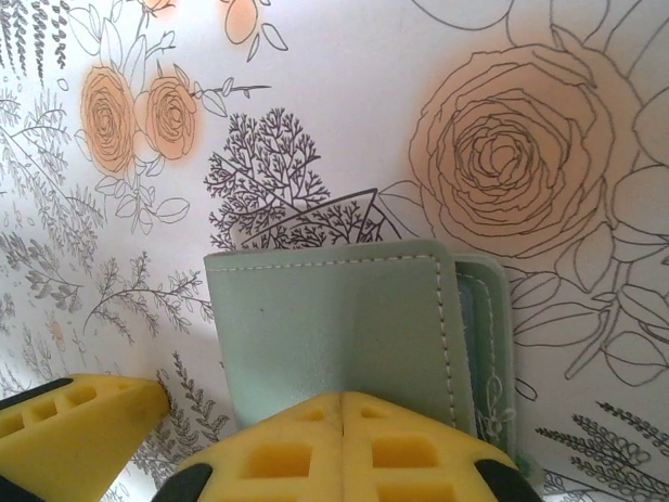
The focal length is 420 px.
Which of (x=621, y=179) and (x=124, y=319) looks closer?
(x=621, y=179)

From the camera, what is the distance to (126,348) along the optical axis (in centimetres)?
18.8

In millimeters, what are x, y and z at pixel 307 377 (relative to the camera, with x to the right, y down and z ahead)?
(-7, 31, 102)

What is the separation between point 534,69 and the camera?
0.239 feet

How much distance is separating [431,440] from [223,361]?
0.069m

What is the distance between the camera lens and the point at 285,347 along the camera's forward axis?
0.104 metres

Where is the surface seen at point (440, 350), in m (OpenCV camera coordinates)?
(0.021, 0.019, 0.082)

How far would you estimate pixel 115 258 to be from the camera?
17.8 centimetres

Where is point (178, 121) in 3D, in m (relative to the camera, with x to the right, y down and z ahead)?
(-0.050, -0.041, 0.134)

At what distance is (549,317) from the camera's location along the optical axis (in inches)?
3.13

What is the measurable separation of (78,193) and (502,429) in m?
0.189

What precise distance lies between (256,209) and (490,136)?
6.7 cm

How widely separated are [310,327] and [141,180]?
3.77 inches

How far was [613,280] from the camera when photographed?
7.2 cm

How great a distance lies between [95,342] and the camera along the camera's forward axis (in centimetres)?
20.7

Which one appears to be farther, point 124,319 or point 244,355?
point 124,319

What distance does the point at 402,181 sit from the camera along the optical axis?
0.092 meters

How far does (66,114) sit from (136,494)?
7.38 inches

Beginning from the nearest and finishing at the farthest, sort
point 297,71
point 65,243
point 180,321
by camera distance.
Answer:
point 297,71 → point 180,321 → point 65,243

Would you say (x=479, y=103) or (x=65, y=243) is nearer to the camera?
(x=479, y=103)

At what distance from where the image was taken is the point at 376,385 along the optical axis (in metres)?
0.092

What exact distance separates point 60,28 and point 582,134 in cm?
19.2

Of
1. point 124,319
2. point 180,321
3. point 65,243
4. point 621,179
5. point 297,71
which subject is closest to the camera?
point 621,179
